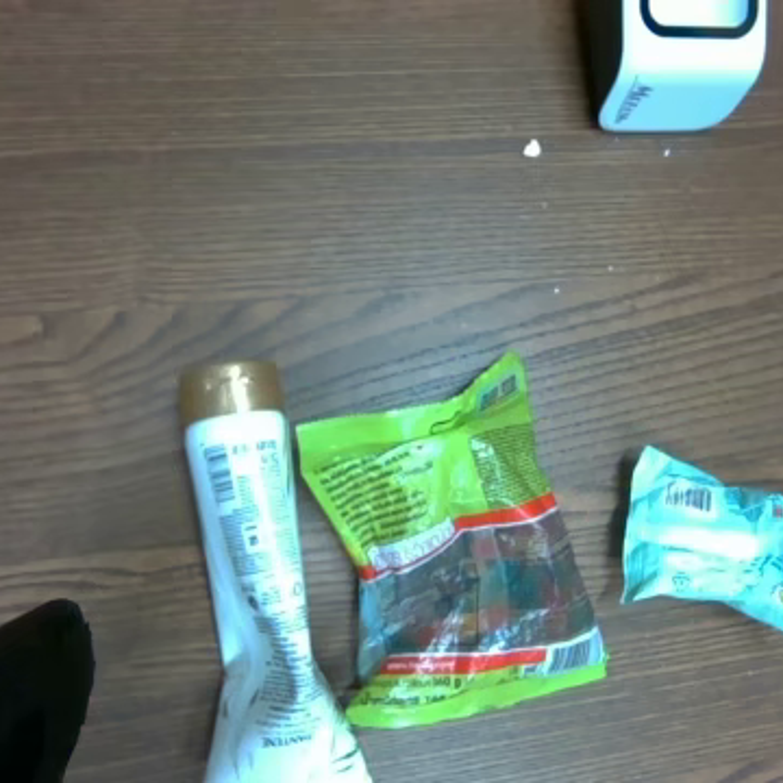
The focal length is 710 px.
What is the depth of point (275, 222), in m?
0.390
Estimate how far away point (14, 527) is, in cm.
33.9
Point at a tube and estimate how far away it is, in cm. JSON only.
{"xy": [283, 736], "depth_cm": 30.0}
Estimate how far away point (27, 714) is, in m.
0.082
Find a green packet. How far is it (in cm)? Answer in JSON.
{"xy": [481, 640], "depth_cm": 34.4}
